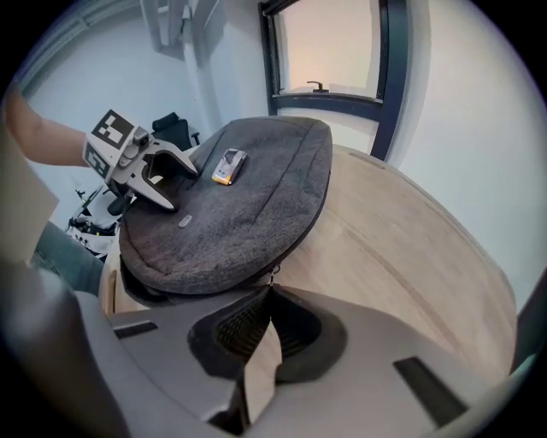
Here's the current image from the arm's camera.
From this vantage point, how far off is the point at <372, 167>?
28.9 centimeters
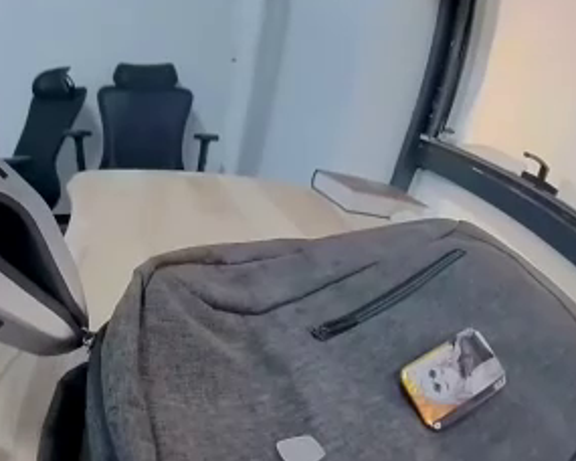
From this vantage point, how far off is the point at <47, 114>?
131.3 centimeters
